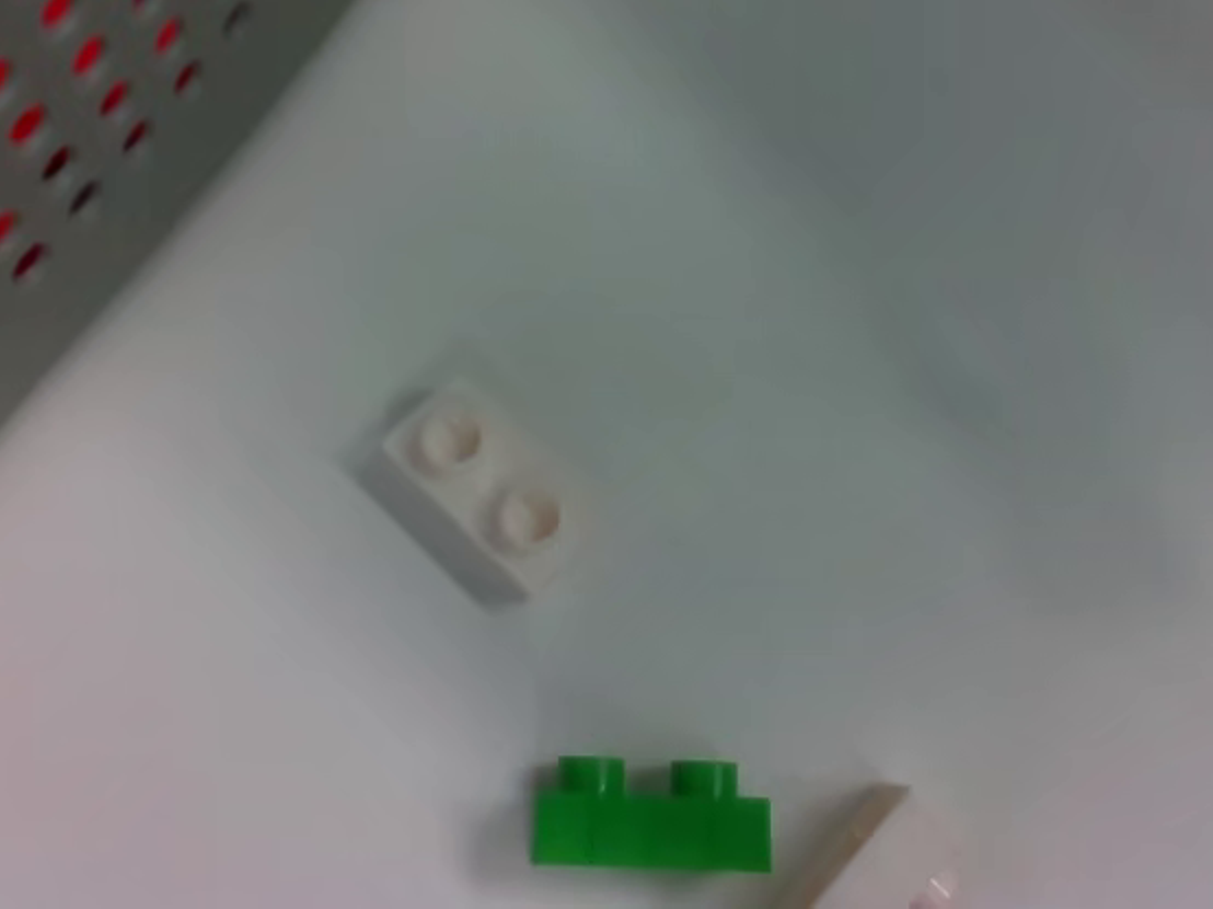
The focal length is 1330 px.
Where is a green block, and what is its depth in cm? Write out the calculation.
Location: (706, 826)
Edge pixels: (535, 811), (770, 817)
Span in pixels = √((770 − 535)² + (817 − 811)²) = 235 px
True span ≈ 3.2 cm
Distance = focal length × true span / span in pixels = 1330 × 3.2 / 235 = 18.1 cm
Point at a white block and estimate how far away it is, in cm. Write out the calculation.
Location: (515, 504)
Edge pixels: (404, 423), (562, 565)
Span in pixels = √((562 − 404)² + (565 − 423)²) = 212 px
True span ≈ 3.1 cm
Distance = focal length × true span / span in pixels = 1330 × 3.1 / 212 = 19.4 cm
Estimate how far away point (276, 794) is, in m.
0.186
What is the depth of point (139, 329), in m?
0.201
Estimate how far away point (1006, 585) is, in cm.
20.0
